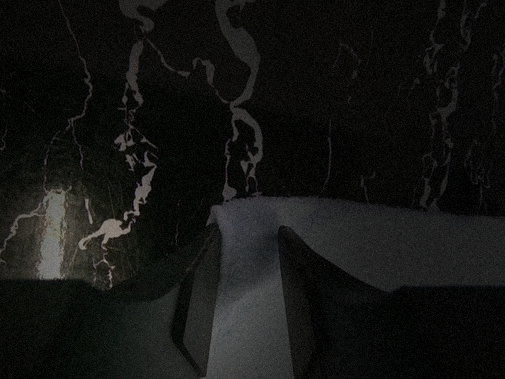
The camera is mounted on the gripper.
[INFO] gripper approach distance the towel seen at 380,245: 1.2 cm.
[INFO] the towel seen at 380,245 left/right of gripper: Right.
